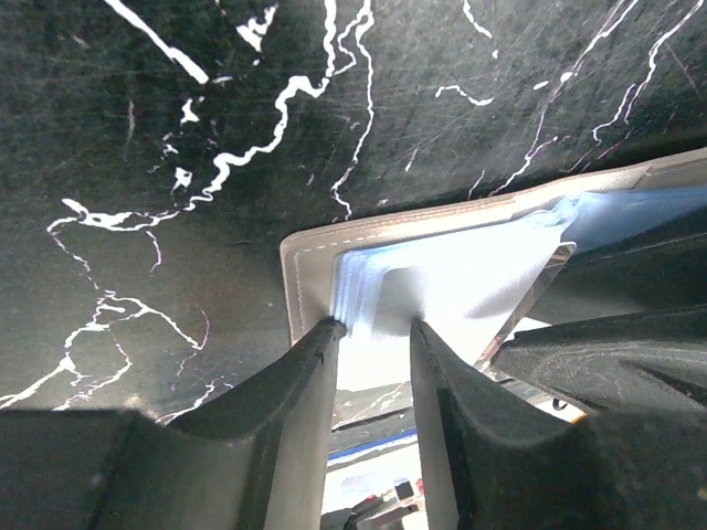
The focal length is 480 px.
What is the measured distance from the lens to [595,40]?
0.281ft

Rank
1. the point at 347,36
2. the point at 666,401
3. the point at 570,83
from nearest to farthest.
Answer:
the point at 347,36 < the point at 570,83 < the point at 666,401

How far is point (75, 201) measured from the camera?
0.08 meters

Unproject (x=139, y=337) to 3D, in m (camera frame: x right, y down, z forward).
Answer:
(-0.054, 0.018, 0.123)

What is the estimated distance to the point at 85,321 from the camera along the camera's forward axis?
0.11m

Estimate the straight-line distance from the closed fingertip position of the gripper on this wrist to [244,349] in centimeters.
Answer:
4.0

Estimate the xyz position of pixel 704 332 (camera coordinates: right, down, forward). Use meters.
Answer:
(0.085, 0.017, 0.111)

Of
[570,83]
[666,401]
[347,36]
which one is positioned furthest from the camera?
[666,401]

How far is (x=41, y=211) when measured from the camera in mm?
79

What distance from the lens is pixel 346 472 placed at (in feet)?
1.44

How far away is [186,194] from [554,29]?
0.231ft

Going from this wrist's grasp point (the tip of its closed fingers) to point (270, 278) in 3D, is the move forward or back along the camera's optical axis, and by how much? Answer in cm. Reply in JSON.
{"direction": "back", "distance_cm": 3.0}

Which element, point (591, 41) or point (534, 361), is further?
point (534, 361)

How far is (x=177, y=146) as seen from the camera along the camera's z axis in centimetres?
7.7

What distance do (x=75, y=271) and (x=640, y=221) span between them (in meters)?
0.15

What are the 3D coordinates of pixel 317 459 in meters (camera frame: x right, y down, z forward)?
(-0.008, 0.043, 0.104)

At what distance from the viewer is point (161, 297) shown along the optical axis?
111 millimetres

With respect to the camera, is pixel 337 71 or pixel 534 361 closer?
pixel 337 71

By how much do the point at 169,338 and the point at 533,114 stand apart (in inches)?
4.10

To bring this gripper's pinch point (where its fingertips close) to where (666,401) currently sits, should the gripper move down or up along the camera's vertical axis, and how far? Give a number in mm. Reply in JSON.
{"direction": "down", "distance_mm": 18}

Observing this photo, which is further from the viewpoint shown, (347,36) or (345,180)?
(345,180)

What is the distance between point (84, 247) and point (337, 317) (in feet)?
0.23

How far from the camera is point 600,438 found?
0.03 meters

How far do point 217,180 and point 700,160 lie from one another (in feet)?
0.43

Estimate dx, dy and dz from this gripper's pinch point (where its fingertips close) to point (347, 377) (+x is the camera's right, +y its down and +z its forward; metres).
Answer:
(-0.008, 0.023, 0.030)

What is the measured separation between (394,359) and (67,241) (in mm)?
115

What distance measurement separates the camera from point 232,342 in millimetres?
143
